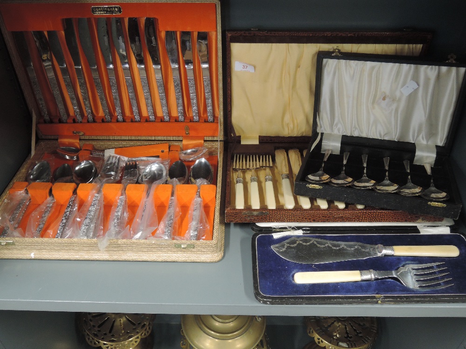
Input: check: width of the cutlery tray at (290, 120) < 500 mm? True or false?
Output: True.
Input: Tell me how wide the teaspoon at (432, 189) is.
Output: 29 mm.
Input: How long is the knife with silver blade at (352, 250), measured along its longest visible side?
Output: 315 mm.
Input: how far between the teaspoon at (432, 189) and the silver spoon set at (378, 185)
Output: 92 mm.
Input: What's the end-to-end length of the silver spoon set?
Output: 252 mm.
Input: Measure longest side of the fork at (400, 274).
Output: 256 mm.
